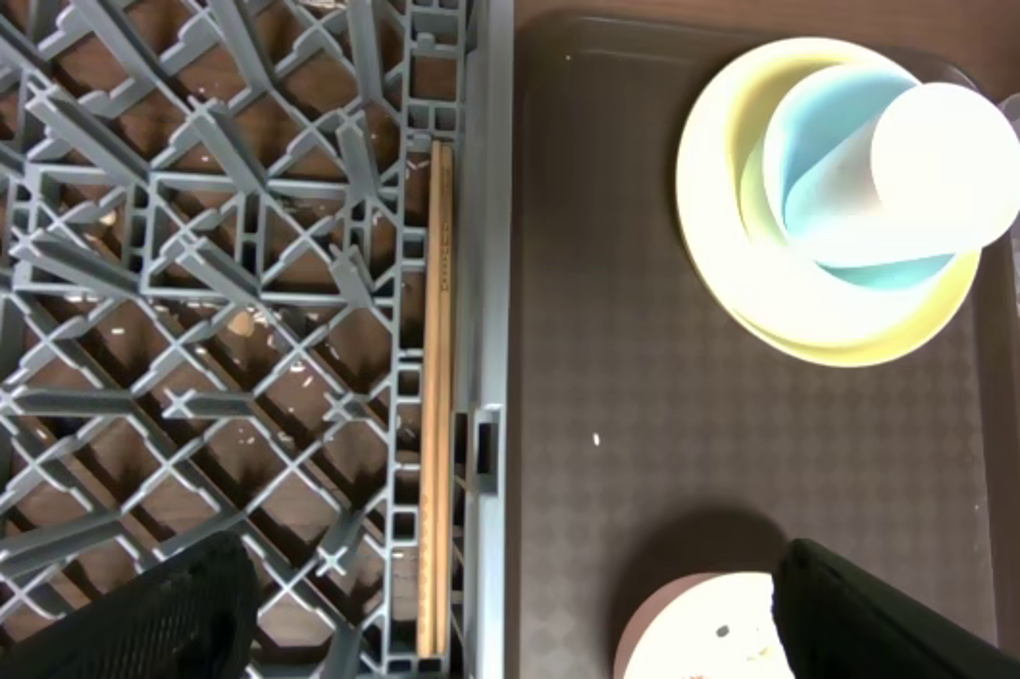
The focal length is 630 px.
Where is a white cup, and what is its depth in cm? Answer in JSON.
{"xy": [909, 195], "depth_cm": 26.6}
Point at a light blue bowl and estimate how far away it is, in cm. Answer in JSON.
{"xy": [841, 97], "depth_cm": 31.7}
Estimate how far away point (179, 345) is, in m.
0.276
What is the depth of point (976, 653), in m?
0.062
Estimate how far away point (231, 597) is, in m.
0.092
